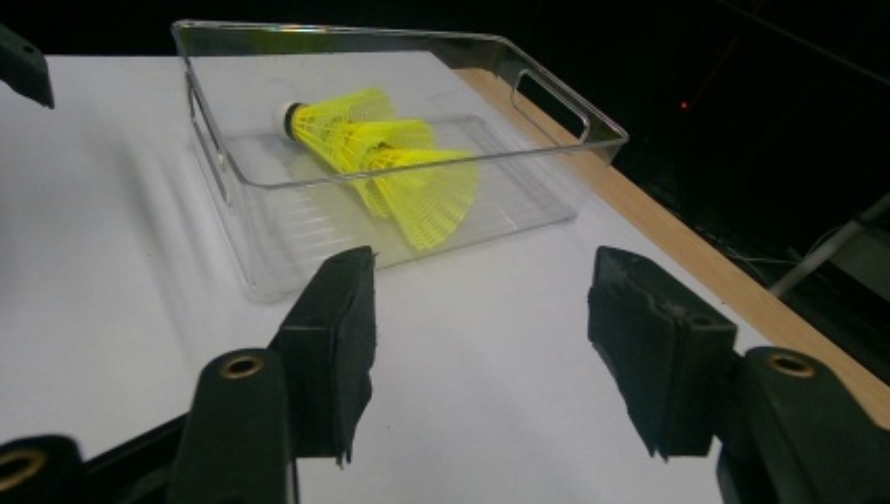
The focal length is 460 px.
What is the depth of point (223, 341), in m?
0.217
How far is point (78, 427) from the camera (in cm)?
17.7
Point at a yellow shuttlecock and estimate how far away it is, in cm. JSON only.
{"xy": [427, 194], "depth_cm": 24.5}
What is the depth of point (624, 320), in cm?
8.3
